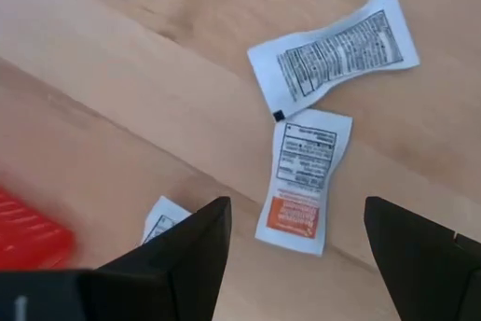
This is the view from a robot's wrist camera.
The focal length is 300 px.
[INFO] the red tray at (x=11, y=226) lateral position vs fingertips: Left 127 mm
[INFO] vertical aim offset for the red tray at (x=11, y=226), gripper frame: Down 18 mm
[INFO] the red tray at (x=11, y=226) forward separation from the gripper tips along the gripper's axis: 18 mm
